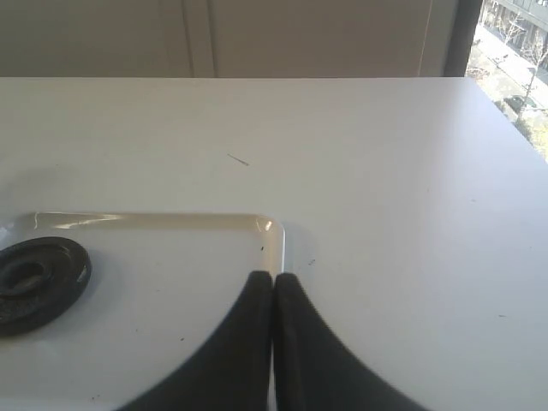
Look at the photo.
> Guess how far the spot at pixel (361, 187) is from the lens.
43 centimeters.
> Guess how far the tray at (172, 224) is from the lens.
39 centimeters.
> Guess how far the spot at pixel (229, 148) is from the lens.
51 centimeters.
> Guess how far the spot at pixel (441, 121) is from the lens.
55 centimeters.
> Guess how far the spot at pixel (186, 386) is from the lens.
6 centimeters.
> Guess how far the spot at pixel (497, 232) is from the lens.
37 centimeters.
